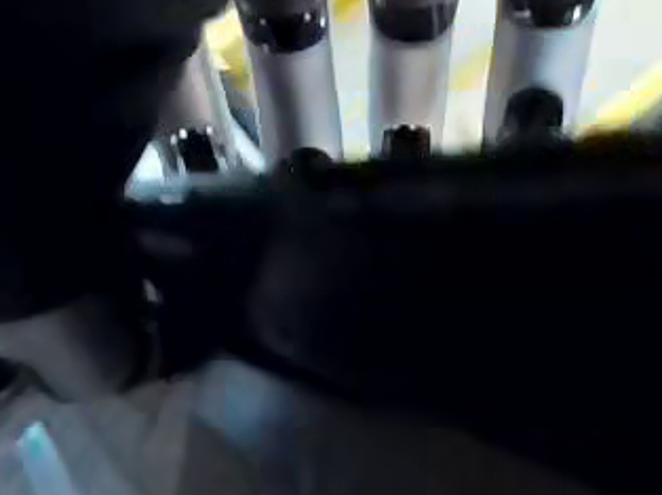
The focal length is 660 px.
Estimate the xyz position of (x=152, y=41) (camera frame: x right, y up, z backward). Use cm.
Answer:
(-1.7, 2.0, -6.6)

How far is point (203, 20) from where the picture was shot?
75mm

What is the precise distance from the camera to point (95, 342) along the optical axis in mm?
90

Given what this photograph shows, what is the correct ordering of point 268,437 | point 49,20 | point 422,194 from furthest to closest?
point 268,437
point 422,194
point 49,20

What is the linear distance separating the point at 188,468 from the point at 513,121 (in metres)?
0.090

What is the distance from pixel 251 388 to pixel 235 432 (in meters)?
0.011

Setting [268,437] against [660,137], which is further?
[268,437]

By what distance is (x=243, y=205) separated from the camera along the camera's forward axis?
3.39 inches

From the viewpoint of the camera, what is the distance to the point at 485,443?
77 mm

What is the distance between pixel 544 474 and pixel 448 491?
12 mm

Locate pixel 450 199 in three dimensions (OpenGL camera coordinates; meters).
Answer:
(0.014, 0.005, -0.077)

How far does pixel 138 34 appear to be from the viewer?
6.4 centimetres

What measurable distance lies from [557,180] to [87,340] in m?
0.062

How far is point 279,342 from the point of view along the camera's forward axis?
93mm

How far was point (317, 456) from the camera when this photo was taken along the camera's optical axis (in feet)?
0.304

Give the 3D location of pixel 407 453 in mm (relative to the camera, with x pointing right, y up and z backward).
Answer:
(10, -26, -83)

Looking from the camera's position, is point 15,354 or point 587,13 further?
point 587,13

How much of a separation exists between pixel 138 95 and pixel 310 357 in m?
0.041

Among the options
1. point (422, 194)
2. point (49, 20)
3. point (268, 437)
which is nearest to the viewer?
point (49, 20)

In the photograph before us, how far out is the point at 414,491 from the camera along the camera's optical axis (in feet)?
0.262

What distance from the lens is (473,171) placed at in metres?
0.075

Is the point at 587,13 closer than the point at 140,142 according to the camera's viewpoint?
No
